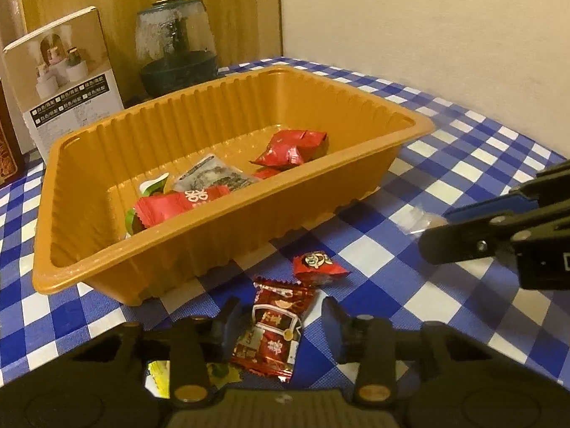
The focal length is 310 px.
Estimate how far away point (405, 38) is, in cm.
41.1
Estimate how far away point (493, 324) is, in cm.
14.9
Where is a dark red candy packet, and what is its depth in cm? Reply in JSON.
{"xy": [313, 267], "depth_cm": 16.6}
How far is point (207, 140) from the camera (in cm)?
31.3
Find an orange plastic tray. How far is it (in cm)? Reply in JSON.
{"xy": [229, 118], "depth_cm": 31.7}
